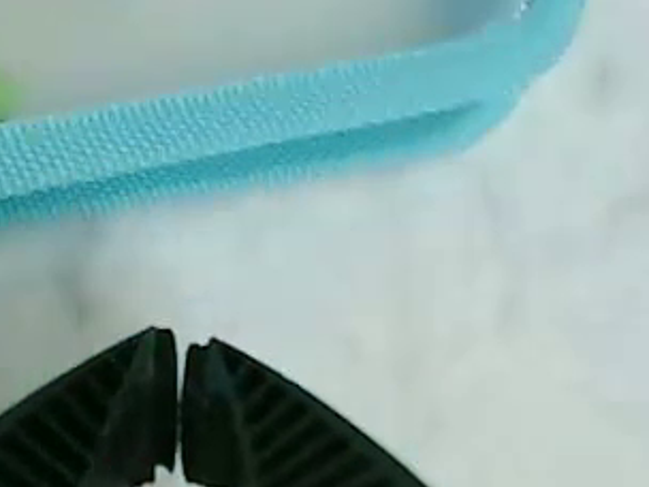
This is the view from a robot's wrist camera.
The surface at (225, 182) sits 163 millimeters from the camera.
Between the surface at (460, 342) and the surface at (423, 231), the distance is 20 millimeters.
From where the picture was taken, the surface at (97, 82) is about 162 millimeters away.
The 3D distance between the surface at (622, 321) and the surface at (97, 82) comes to 100 millimeters.
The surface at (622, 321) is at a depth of 174 millimeters.
